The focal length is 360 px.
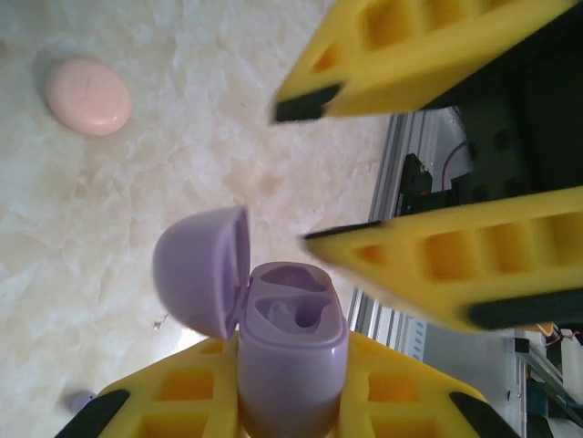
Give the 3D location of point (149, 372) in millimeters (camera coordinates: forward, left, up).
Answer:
(72, 27, -30)

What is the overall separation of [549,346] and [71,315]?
3.336ft

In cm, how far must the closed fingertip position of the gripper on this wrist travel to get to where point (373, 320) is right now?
35.5

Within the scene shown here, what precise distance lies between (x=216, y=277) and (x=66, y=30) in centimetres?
25.6

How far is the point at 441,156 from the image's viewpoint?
626 millimetres

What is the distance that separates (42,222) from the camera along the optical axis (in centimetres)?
21.1

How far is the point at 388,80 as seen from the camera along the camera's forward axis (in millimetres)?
81

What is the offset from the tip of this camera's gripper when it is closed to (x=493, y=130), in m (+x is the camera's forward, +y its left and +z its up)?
(0.024, -0.068, 0.065)

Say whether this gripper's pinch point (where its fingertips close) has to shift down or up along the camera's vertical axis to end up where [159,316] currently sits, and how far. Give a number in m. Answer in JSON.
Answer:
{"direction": "down", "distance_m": 0.032}

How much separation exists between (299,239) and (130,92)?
0.194m

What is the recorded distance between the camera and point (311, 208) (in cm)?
37.5

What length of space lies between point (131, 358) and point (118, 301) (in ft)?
0.125

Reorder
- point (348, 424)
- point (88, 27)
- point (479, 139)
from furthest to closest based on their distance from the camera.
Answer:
point (88, 27)
point (479, 139)
point (348, 424)

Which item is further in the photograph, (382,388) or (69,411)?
(69,411)

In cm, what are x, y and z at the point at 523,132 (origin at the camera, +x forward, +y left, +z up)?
(10.6, -7.1, 2.7)

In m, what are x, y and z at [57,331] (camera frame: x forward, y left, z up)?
(0.208, 0.134, -0.064)

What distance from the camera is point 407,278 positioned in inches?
3.01

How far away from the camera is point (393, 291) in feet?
0.255

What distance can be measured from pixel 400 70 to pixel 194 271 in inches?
2.40

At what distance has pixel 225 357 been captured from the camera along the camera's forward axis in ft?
0.255

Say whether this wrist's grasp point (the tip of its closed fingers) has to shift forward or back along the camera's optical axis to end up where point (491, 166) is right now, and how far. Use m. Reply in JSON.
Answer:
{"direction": "forward", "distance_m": 0.028}

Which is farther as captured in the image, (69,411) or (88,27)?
(88,27)

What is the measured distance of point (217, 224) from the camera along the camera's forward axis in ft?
0.234

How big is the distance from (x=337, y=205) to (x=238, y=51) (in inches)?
7.46

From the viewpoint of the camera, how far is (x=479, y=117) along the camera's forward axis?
122 millimetres

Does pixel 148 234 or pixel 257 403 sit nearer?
pixel 257 403

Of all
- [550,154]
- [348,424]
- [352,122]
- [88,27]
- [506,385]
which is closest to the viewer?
[348,424]
